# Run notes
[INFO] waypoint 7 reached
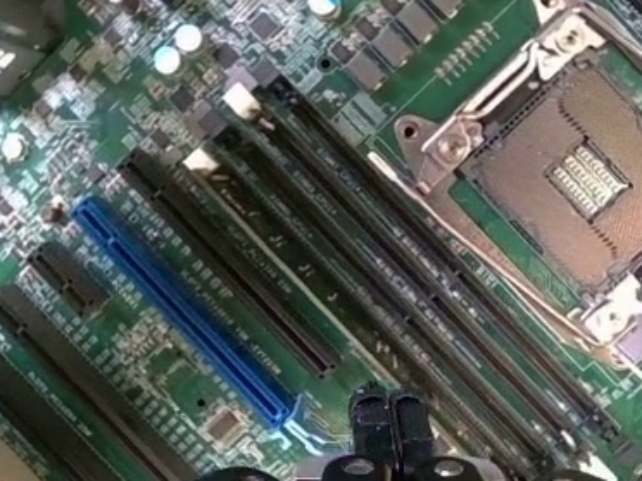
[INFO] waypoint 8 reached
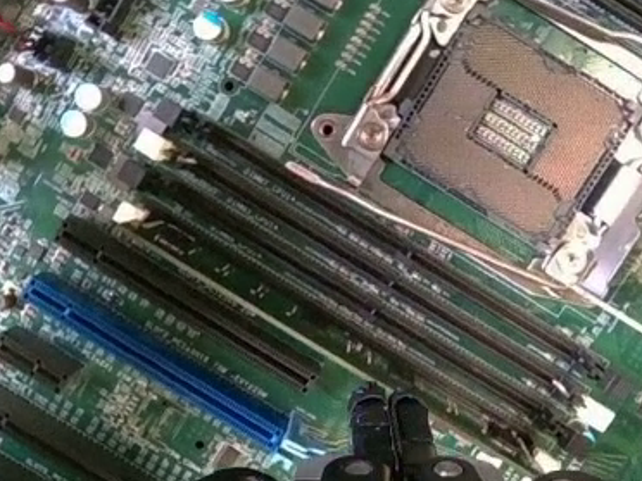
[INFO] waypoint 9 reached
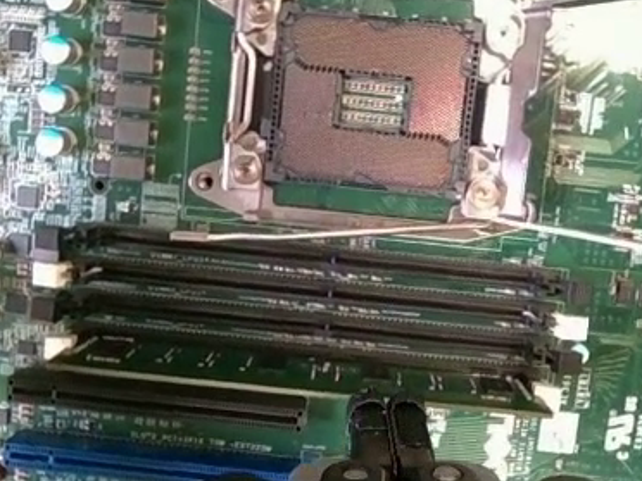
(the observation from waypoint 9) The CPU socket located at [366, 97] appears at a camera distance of 197mm.
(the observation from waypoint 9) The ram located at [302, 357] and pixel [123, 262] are 60mm apart.
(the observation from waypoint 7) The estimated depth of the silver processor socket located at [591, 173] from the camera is 201mm.
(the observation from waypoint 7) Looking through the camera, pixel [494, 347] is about 206mm away.
